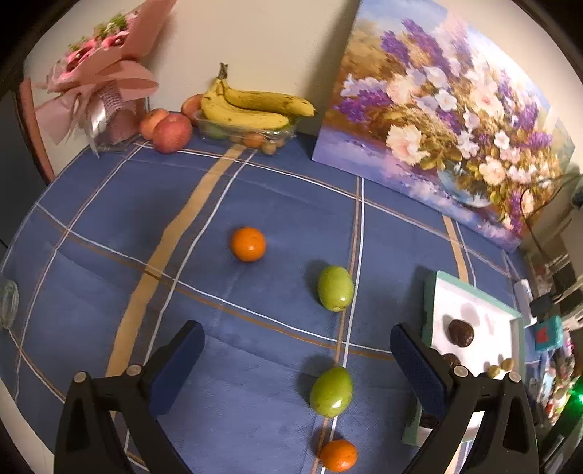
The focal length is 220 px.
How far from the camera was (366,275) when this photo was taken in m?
0.27

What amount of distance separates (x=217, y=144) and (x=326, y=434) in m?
0.46

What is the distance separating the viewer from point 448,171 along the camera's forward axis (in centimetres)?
32.5

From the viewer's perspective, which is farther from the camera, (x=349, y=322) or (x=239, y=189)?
(x=239, y=189)

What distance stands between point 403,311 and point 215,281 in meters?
0.23

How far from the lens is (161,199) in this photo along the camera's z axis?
0.891ft

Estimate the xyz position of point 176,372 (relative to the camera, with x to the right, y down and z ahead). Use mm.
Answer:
(-47, 47, 72)

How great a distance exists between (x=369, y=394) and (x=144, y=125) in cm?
55.2

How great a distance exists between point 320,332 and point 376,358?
0.07 metres

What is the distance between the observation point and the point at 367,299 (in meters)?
0.26

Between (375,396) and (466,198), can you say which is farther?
(466,198)

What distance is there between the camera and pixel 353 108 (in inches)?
11.74

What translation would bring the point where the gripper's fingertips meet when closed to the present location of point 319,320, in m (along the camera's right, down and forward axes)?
(0.026, 0.034, 0.102)

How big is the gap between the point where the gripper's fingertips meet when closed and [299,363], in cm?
10.4

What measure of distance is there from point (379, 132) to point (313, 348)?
342mm

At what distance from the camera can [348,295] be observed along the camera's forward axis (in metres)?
0.22

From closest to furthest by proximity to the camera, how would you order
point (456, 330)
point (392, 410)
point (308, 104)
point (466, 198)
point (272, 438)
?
point (272, 438) → point (392, 410) → point (456, 330) → point (308, 104) → point (466, 198)

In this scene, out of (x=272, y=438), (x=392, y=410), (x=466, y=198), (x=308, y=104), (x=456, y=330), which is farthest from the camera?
(x=466, y=198)

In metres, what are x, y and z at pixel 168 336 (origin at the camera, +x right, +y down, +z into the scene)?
(-0.127, 0.081, 0.190)

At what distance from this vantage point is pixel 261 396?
0.18 meters

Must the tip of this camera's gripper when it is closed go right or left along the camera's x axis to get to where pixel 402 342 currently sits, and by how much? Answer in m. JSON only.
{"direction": "right", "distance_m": 0.052}

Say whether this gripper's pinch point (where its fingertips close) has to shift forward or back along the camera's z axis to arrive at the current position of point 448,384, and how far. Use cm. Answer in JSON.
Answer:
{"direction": "back", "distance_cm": 7.4}

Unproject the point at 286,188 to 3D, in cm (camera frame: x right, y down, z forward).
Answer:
(-1.2, -10.1, 32.3)

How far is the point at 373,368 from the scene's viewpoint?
214 mm

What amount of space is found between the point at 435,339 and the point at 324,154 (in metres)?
0.34

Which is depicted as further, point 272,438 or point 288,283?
point 288,283

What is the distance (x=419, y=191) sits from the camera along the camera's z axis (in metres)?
0.37
